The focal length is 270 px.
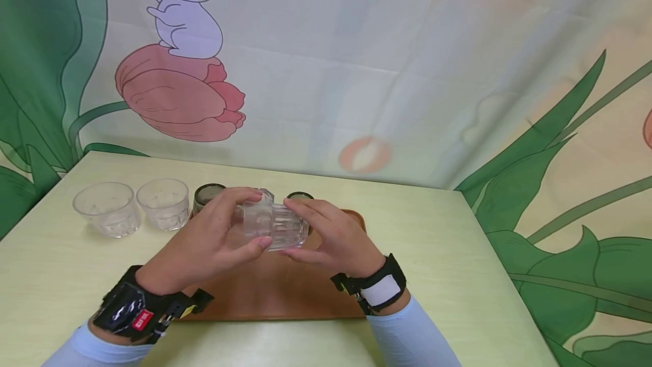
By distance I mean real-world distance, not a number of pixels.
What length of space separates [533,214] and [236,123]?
68.6cm

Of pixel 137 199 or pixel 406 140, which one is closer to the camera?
pixel 137 199

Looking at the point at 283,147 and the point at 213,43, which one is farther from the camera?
the point at 283,147

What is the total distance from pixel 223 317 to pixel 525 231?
25.15 inches

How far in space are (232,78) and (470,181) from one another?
68.9 centimetres

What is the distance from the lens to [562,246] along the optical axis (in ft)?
1.692

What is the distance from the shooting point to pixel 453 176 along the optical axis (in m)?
0.813

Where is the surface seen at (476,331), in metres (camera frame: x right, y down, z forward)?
(0.281, 0.324, 0.534)

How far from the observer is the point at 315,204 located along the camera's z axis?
374 mm

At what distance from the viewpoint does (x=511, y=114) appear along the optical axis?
2.088ft

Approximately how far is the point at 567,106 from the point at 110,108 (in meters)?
0.919

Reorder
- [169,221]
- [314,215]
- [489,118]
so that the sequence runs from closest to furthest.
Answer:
1. [314,215]
2. [169,221]
3. [489,118]

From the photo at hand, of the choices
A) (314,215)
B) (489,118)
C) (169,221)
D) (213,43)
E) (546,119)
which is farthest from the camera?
(489,118)

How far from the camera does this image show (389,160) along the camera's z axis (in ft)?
2.463

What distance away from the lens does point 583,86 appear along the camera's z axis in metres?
0.506

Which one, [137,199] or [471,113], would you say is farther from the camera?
[471,113]

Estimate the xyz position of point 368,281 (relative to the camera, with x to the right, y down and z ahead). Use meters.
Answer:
(0.047, 0.148, 0.363)

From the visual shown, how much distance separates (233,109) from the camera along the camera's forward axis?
1.897ft

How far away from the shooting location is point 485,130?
2.266 ft

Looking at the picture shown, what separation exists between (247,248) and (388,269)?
18.9cm

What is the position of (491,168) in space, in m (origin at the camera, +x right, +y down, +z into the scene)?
(0.419, -0.041, 0.721)

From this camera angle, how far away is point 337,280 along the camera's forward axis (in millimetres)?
418

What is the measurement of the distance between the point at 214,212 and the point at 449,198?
0.710 meters
